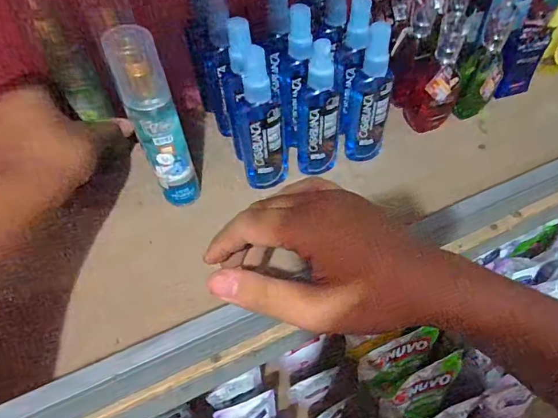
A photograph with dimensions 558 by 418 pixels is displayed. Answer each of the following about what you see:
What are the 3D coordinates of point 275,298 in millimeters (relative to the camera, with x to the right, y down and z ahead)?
(0, 51, 244)

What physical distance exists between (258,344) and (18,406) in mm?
156

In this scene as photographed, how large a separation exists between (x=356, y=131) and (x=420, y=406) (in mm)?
410

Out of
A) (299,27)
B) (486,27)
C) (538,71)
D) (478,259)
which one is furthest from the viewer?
(478,259)

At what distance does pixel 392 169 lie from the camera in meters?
0.454

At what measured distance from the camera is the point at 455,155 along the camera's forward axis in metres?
0.466

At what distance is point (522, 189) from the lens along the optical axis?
0.379m

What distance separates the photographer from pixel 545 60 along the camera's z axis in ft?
1.796

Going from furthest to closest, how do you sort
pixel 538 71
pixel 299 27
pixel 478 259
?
pixel 478 259
pixel 538 71
pixel 299 27

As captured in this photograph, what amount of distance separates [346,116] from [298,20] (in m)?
0.103

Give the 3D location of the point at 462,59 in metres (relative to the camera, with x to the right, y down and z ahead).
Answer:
(0.211, -0.170, 0.476)

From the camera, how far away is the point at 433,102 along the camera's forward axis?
45.6 cm

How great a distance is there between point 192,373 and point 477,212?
289 mm

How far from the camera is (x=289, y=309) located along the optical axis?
24.6cm

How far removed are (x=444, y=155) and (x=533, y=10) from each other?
19.2 cm

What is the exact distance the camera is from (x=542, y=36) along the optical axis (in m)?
0.472

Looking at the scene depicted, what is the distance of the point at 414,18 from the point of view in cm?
46.2

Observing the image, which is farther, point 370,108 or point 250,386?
point 250,386

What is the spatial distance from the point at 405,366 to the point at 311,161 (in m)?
0.366

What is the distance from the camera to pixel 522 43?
482 mm

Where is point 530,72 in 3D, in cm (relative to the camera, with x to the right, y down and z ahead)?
(31.5, -16.9, 50.5)

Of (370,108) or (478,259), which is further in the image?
(478,259)
